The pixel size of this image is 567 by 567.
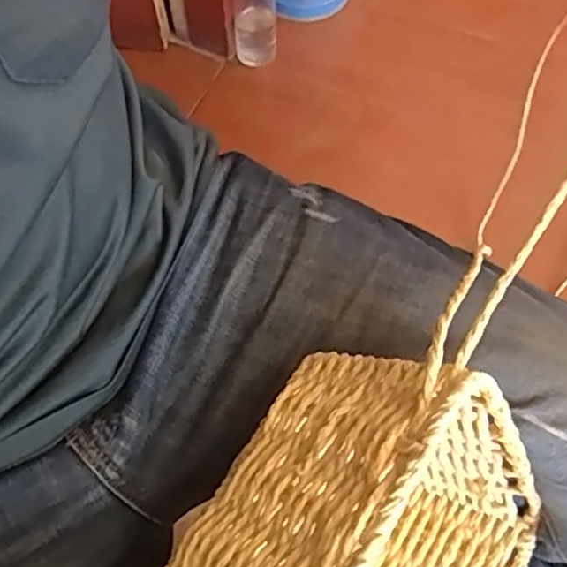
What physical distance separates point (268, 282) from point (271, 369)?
0.053m

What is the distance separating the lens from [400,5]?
1.133 meters

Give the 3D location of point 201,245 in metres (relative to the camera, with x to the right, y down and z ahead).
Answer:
(-0.049, -0.023, 0.394)

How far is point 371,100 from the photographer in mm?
1021

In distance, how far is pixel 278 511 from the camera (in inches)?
11.00

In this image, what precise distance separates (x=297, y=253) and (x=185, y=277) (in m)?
0.067

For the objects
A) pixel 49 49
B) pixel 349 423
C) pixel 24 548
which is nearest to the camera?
pixel 49 49

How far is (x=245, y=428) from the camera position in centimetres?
36.4

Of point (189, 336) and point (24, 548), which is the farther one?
point (189, 336)

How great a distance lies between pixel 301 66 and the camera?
107.0 cm

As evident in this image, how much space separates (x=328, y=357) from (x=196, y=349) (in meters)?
0.080

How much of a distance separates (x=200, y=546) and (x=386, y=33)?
101.4cm

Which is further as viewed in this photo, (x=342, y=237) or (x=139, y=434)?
(x=342, y=237)

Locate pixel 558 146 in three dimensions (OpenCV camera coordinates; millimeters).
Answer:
(379, -190, 897)

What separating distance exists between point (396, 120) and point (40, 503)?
801 millimetres

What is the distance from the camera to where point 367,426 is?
0.920 ft

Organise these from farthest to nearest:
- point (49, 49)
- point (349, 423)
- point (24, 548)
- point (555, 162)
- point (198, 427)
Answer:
point (555, 162) > point (198, 427) > point (24, 548) > point (349, 423) > point (49, 49)

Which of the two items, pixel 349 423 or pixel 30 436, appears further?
pixel 30 436

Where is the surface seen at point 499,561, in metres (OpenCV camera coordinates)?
(0.126, 0.162, 0.389)

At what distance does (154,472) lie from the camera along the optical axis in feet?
1.174

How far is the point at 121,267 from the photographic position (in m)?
0.350

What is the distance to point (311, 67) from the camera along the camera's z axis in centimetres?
106.9
